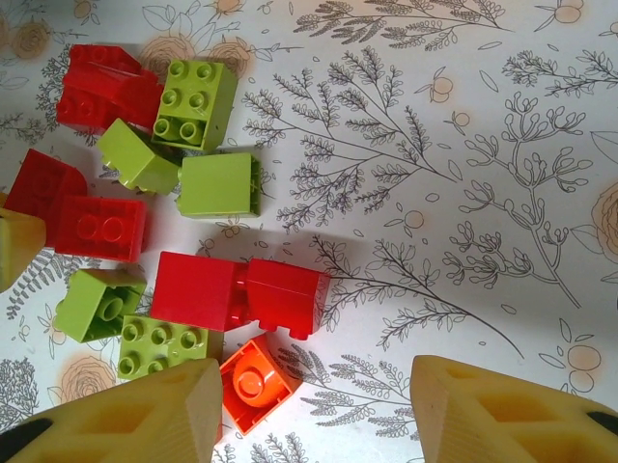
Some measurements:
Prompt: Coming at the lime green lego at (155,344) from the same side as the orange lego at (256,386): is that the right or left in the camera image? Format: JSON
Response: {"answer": "right"}

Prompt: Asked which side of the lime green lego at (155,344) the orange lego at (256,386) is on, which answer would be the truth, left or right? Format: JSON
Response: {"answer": "right"}

